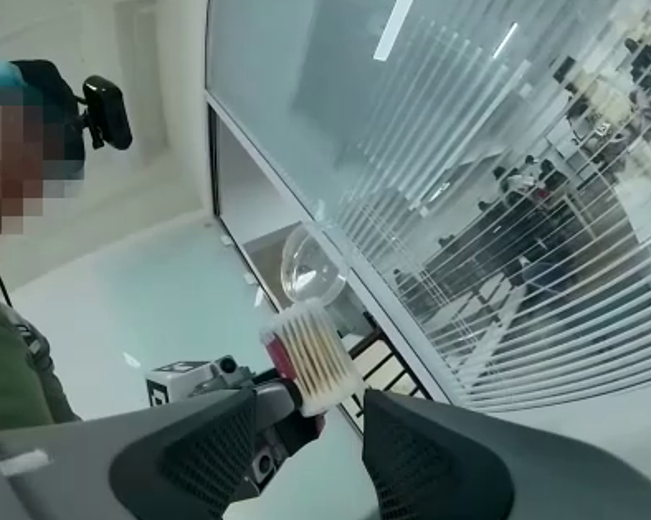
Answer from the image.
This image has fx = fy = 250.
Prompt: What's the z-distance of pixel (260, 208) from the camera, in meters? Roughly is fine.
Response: about 1.76 meters

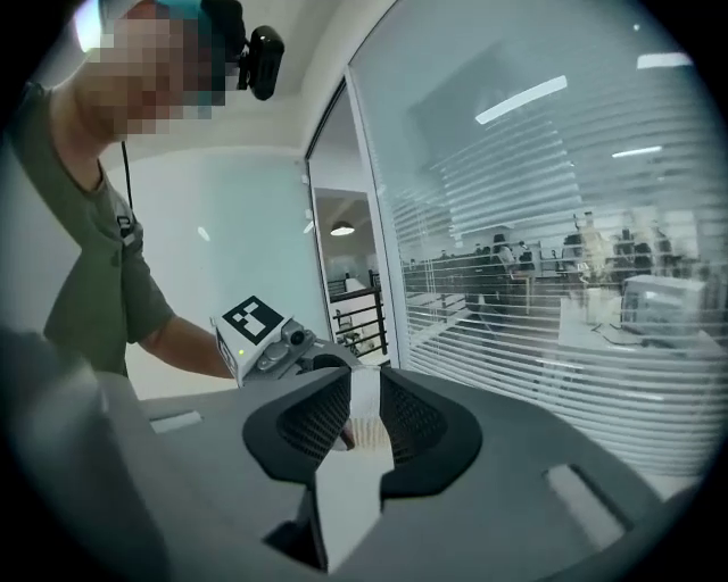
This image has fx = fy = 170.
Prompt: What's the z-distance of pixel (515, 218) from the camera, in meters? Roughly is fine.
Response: about 0.26 meters

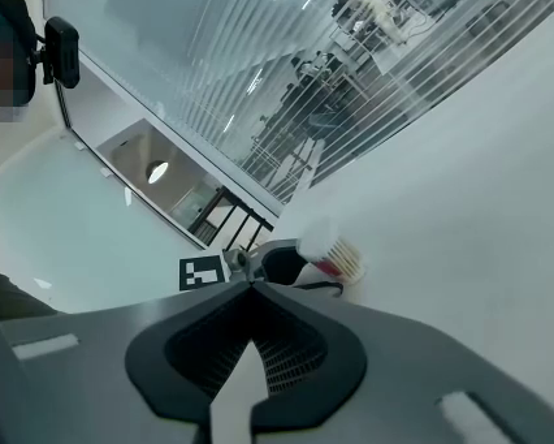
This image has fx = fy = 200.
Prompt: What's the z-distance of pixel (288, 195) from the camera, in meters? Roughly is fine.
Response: about 0.64 meters

